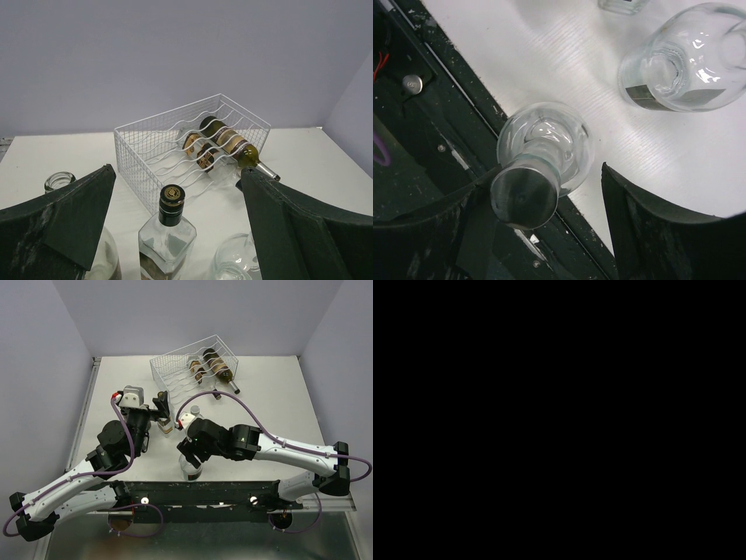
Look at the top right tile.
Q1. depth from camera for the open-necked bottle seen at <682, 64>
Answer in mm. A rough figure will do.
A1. 179 mm

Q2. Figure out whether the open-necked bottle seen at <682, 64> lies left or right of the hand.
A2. right

